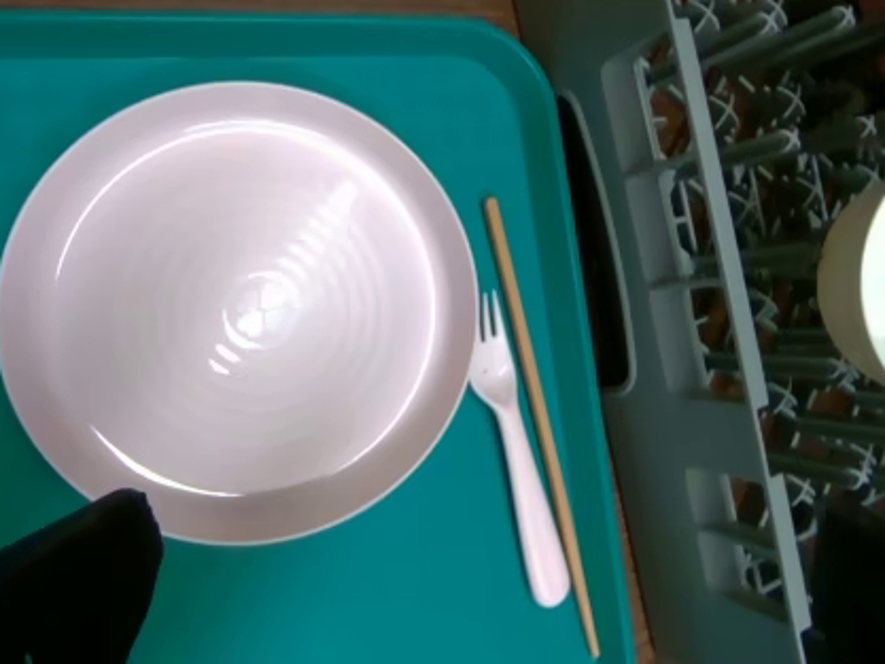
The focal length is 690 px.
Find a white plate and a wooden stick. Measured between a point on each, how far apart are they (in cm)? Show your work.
White plate: at (238, 281), depth ≈ 29.0 cm
Wooden stick: at (493, 204), depth ≈ 33.7 cm
Difference across the image ≈ 11.4 cm
Depth difference = 33.7 − 29.0 = 4.7 cm
Distance = √(difference across the image² + depth difference²) = √(11.4² + 4.7²) = 12.3 cm
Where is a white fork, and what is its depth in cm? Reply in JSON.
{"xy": [493, 359], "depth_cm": 33.1}
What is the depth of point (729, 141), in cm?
38.2
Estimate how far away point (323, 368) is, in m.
0.302
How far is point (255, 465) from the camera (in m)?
0.288
